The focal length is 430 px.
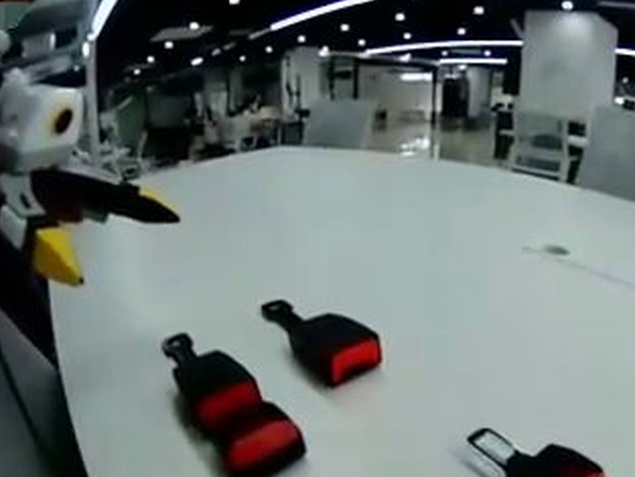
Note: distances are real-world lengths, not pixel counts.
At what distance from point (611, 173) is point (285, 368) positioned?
3.538 feet

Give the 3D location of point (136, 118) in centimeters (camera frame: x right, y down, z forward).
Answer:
(-268.2, -186.2, 579.0)

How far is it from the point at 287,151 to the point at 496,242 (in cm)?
135.1

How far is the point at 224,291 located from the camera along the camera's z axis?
1.619ft

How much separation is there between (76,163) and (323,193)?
650 mm

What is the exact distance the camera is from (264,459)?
21.9 centimetres

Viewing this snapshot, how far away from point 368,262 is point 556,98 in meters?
4.75

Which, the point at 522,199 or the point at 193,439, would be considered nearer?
the point at 193,439

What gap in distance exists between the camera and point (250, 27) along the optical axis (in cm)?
595.2

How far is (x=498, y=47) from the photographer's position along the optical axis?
531.4 cm

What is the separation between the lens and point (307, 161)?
147.9 cm

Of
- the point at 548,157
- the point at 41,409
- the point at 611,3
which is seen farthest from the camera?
the point at 611,3

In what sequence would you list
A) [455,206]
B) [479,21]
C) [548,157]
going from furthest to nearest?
[479,21] > [548,157] > [455,206]

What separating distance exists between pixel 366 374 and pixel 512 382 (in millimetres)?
114

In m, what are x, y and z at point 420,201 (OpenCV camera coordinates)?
(0.202, -0.076, 0.841)

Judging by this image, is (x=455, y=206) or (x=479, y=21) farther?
(x=479, y=21)

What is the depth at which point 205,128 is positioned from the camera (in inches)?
224.95

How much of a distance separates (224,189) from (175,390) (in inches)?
32.40

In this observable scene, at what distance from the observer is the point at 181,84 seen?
6044 millimetres

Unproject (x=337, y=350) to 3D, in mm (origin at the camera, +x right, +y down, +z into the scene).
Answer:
(14, 80, 301)

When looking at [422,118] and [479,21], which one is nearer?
[479,21]

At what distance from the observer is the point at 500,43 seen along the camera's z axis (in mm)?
5263

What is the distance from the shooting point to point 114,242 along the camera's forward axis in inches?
30.17
